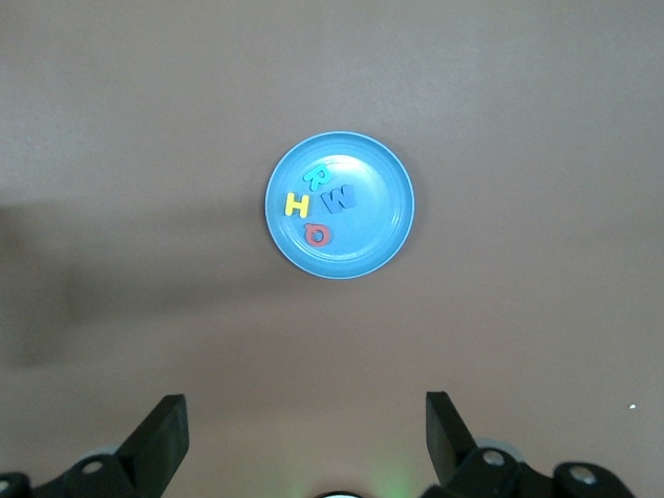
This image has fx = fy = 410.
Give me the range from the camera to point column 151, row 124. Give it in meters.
0.533 m.
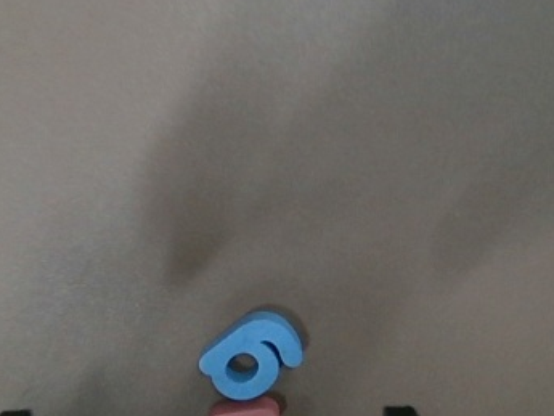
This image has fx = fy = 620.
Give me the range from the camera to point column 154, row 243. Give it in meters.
0.211 m.
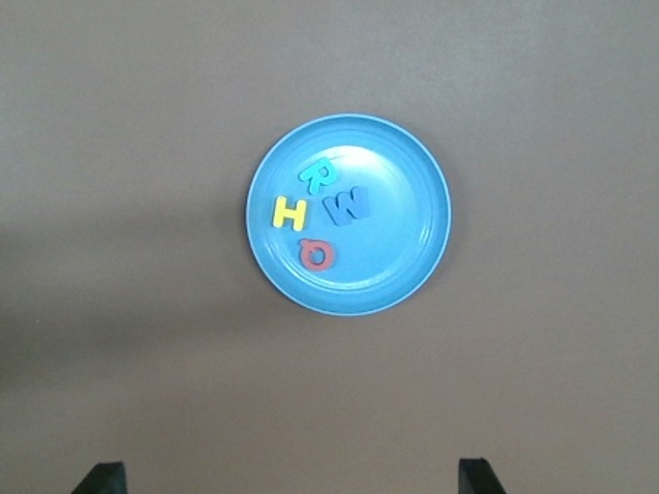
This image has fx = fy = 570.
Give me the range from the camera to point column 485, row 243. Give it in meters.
0.573 m.
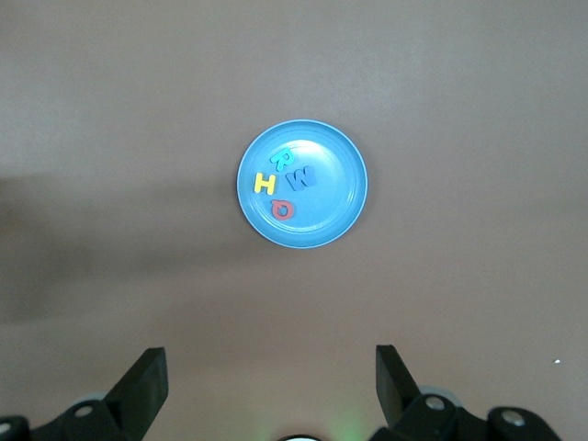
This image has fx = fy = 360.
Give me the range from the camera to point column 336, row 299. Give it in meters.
0.610 m.
